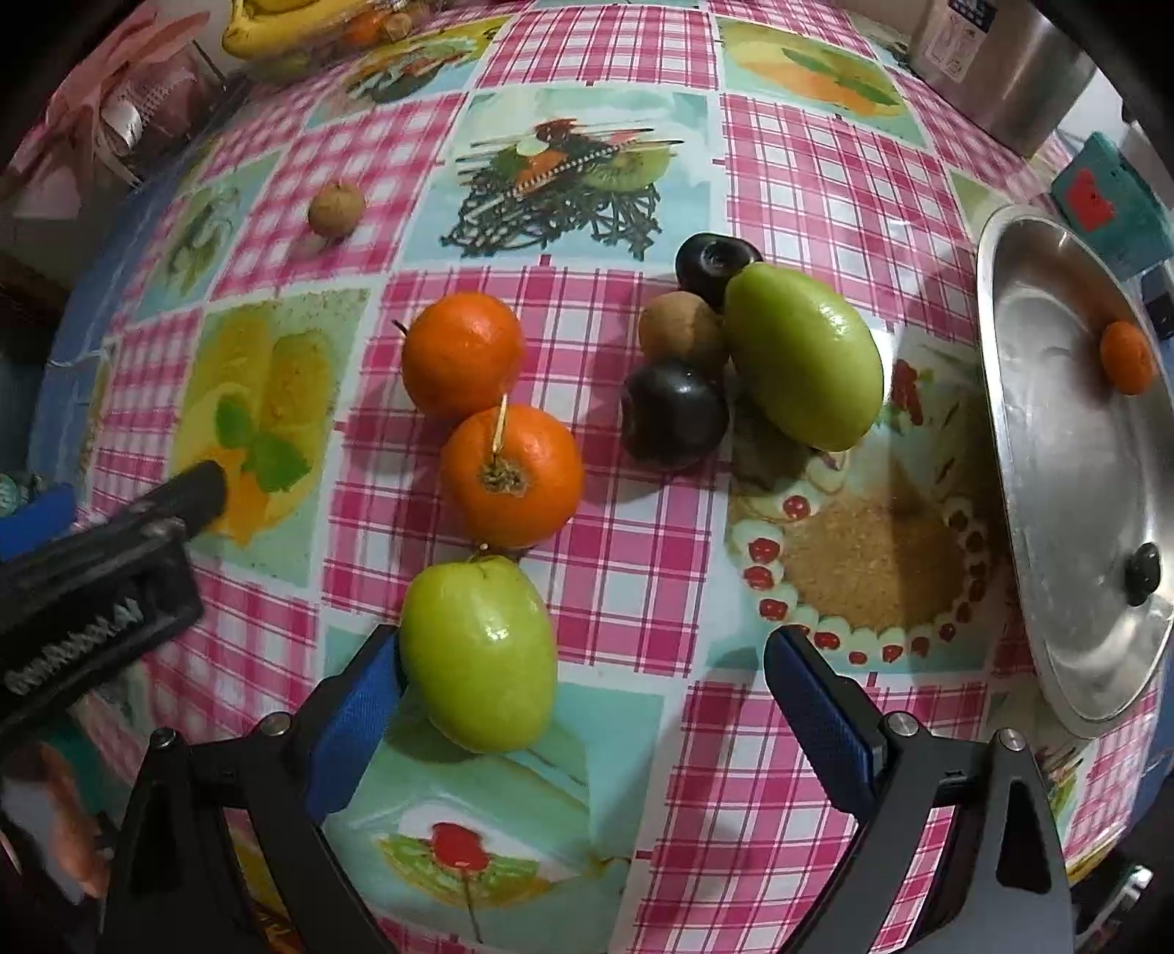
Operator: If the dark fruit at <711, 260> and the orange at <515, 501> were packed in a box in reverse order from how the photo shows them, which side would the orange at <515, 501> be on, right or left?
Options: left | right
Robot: right
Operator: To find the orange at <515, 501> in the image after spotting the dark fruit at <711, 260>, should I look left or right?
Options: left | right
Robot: left
